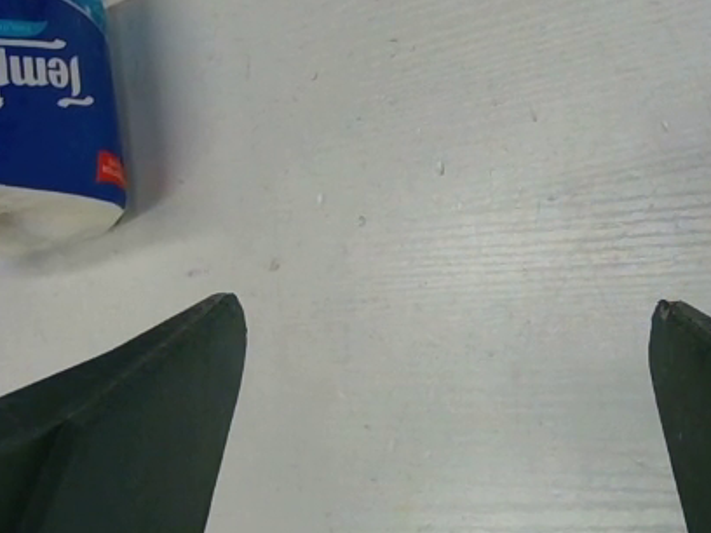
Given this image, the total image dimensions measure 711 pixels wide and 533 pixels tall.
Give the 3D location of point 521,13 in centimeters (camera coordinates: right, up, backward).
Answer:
(6.0, 9.1, -26.1)

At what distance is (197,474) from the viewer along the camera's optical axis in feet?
0.430

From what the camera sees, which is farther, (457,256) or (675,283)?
(457,256)

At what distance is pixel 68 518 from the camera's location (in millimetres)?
90

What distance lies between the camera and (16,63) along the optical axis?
11.79 inches

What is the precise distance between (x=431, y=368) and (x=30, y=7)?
210 mm

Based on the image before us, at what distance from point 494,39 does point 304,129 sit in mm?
87

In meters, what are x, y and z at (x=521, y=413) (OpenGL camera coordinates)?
(0.056, -0.049, -0.252)

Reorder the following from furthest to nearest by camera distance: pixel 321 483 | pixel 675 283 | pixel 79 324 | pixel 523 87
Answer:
pixel 79 324 > pixel 321 483 > pixel 523 87 > pixel 675 283

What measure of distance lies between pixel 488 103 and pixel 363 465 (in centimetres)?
14.0

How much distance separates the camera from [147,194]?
0.355 m

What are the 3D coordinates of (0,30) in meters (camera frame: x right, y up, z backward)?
(-0.132, 0.090, -0.299)

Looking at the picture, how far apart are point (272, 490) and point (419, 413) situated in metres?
0.071

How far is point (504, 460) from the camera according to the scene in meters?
0.254

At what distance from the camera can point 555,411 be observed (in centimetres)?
24.6

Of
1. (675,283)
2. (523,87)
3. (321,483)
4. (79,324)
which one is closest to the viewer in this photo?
(675,283)

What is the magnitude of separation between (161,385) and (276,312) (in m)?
0.197

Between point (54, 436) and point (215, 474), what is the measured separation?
0.187ft

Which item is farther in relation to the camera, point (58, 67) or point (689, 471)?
point (58, 67)

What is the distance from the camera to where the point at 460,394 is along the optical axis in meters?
0.264

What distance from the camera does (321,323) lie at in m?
0.298

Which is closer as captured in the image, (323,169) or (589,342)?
(589,342)

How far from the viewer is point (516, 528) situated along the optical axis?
0.250 m
